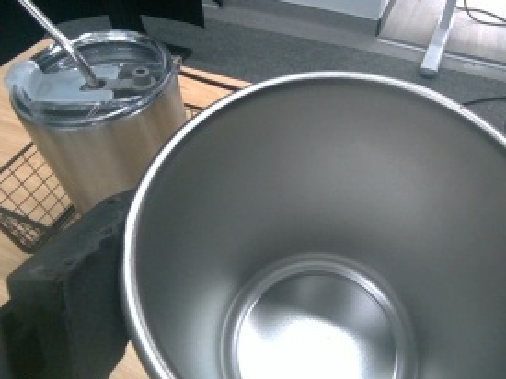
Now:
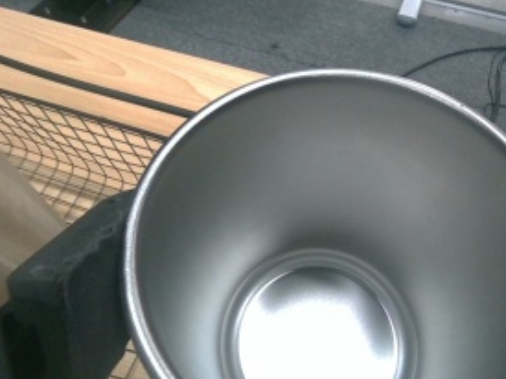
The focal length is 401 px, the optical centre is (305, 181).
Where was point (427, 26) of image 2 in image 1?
[447, 78]
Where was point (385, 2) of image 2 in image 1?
[408, 57]
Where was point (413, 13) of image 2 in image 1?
[434, 67]
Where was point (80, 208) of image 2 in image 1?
hidden
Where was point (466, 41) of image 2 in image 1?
[484, 91]
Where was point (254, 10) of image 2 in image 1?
[290, 62]
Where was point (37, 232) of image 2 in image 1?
hidden
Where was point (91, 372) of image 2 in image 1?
on the gripper
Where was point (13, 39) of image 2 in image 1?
hidden
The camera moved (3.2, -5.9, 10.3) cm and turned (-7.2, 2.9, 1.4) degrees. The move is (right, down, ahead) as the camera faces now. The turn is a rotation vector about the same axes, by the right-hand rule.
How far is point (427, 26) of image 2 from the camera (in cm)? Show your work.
In image 1: (447, 78)
Lens distortion: small
Without the rotation = (447, 78) rotated by (7.2, -2.9, -1.4) degrees = (427, 21)
Shift in y = 21 − 26 = -5 px, too small to triangulate
Depth by eye ≈ 145.0 cm
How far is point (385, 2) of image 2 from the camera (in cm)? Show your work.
In image 1: (408, 57)
Lens distortion: small
Without the rotation = (408, 57) rotated by (7.2, -2.9, -1.4) degrees = (387, -1)
Shift in y = -1 − 2 = -3 px, too small to triangulate
Depth by eye ≈ 151.1 cm
